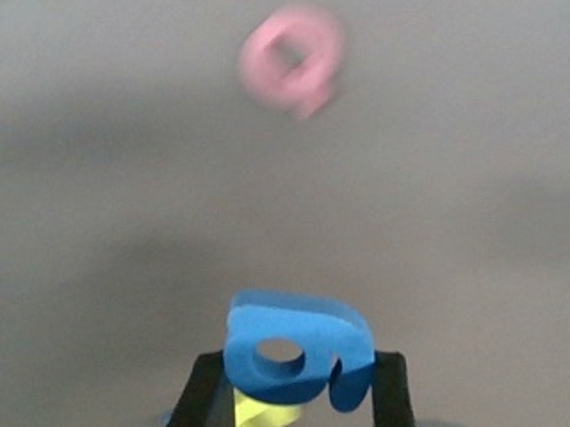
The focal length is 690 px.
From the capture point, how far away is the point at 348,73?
0.261 meters

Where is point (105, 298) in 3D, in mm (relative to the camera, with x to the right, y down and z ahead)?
(-75, 35, 306)

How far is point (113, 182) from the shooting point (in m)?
0.289

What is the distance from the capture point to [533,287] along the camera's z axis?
10.92 inches

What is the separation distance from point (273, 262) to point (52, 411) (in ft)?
0.411

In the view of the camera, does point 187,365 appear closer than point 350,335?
No

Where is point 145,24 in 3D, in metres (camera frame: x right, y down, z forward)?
(-0.054, -0.074, 0.267)

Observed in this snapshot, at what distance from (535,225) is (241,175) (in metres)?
0.119

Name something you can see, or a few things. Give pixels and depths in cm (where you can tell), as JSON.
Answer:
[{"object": "small blue letter", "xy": [293, 353]}, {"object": "yellow letter", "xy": [257, 424], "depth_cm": 30.8}]

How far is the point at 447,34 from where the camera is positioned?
0.823 feet

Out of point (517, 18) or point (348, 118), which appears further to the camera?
point (348, 118)

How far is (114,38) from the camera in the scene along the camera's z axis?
270 millimetres

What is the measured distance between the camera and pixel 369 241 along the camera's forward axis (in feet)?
0.923

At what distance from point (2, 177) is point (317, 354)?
0.639ft

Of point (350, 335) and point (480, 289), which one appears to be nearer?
point (350, 335)

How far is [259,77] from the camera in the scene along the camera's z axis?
0.851ft

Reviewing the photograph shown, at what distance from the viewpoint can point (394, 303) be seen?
11.34 inches

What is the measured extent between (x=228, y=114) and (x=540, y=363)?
0.165 metres
